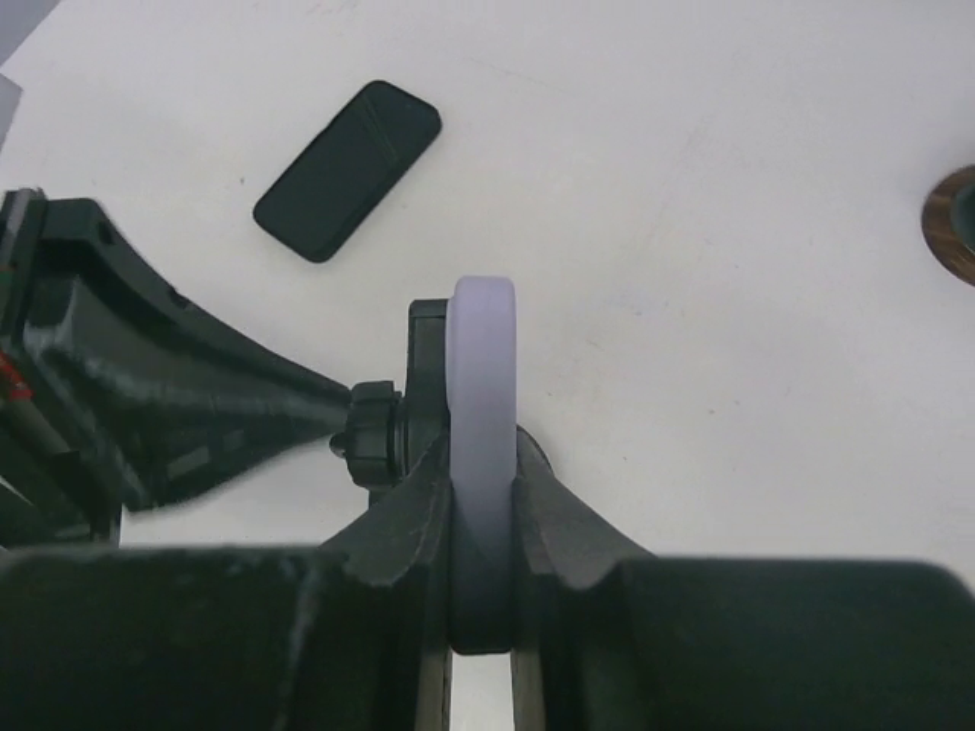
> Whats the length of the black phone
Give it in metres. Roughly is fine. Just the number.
0.15
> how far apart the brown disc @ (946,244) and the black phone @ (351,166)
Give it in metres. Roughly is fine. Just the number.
0.40
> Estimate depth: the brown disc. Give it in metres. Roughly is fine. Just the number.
0.37
